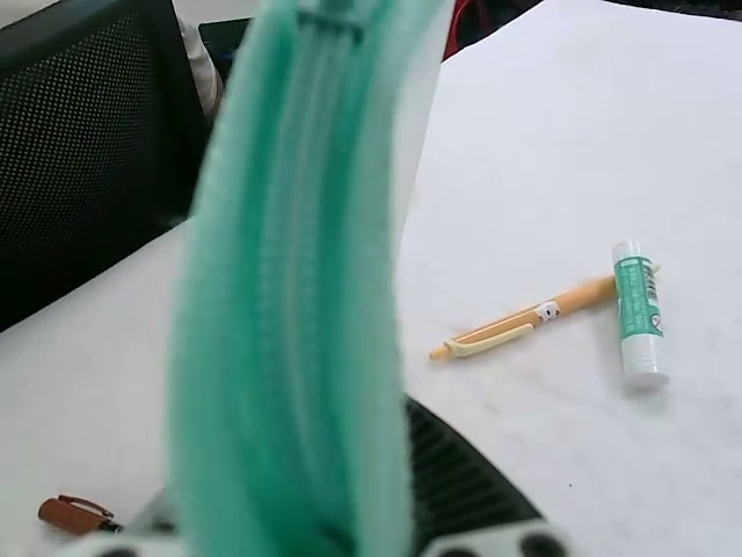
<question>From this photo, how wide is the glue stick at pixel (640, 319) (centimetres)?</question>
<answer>I'd estimate 2.0 cm.</answer>
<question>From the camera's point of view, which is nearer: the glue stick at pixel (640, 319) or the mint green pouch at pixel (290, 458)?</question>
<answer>Looks like the mint green pouch.</answer>
